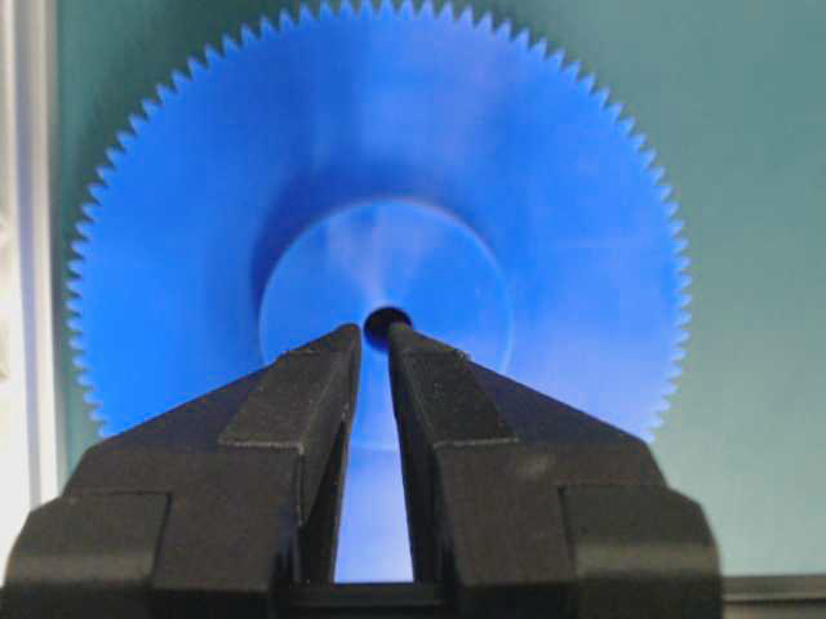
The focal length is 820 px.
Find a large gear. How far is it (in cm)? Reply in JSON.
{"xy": [386, 168], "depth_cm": 20.3}
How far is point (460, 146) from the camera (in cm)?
20.3
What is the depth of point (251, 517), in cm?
8.5
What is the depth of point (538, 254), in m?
0.21
